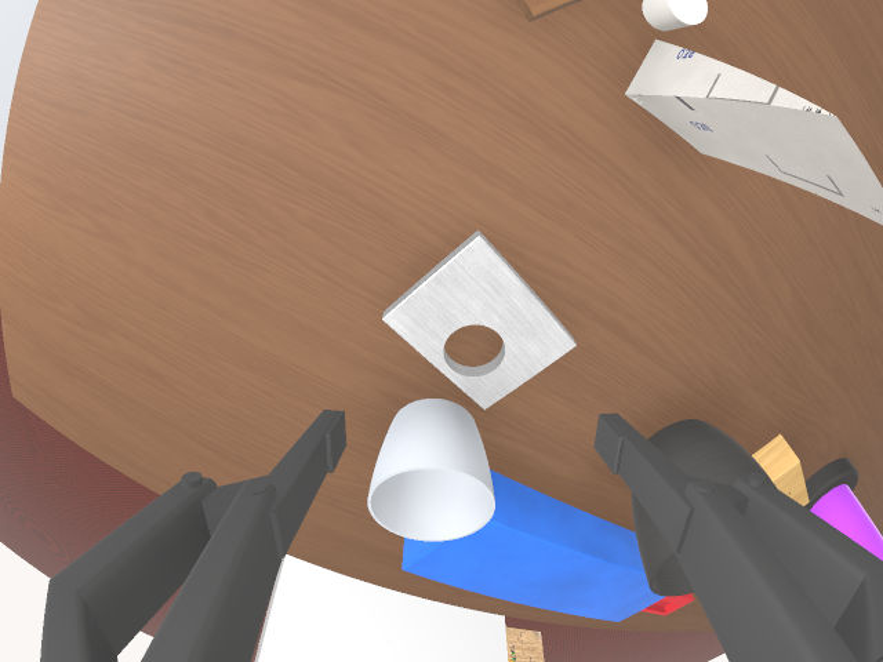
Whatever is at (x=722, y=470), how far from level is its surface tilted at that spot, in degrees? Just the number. 85
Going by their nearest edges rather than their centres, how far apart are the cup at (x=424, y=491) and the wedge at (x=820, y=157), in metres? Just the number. 0.17
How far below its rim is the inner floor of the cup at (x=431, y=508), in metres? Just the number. 0.05
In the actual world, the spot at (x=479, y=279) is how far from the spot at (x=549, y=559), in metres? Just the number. 0.19
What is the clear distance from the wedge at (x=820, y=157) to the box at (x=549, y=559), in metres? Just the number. 0.21
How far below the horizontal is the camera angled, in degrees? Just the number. 60
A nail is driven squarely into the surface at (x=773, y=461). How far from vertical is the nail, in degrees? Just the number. 90
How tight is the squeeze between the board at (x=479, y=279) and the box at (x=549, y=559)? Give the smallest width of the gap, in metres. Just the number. 0.05
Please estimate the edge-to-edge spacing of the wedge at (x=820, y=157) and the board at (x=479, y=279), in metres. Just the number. 0.09
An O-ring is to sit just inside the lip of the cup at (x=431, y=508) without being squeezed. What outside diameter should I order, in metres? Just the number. 0.06
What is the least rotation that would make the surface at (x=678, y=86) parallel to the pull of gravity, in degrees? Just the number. 0
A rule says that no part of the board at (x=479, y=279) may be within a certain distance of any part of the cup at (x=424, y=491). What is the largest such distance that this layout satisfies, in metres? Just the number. 0.01
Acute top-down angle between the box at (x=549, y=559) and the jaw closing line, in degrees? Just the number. 34
